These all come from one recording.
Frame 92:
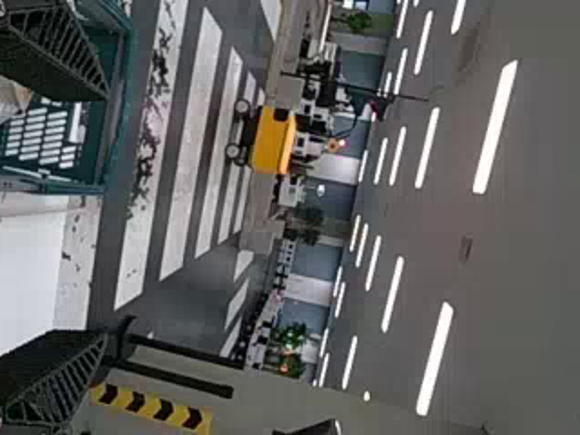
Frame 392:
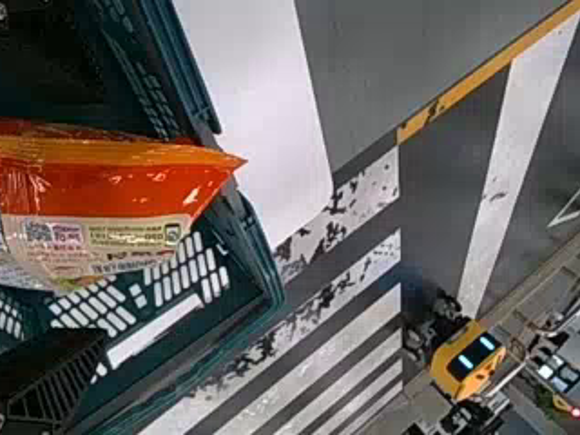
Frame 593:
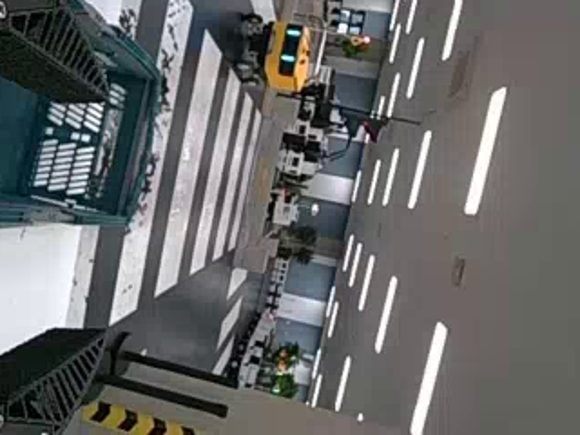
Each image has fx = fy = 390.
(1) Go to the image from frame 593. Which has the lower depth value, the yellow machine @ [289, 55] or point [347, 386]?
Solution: The yellow machine @ [289, 55].
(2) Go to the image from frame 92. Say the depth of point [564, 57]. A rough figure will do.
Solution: 306 centimetres.
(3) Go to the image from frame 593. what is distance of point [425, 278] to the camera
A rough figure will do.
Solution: 508 centimetres.
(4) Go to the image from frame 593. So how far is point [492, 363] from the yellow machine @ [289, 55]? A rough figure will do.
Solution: 333 centimetres.
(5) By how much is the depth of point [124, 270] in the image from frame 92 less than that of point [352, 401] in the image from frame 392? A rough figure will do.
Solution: 192 centimetres.
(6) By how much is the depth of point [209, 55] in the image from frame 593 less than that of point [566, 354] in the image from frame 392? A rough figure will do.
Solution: 1044 centimetres.
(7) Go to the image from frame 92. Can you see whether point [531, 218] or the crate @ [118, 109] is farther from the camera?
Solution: Point [531, 218].
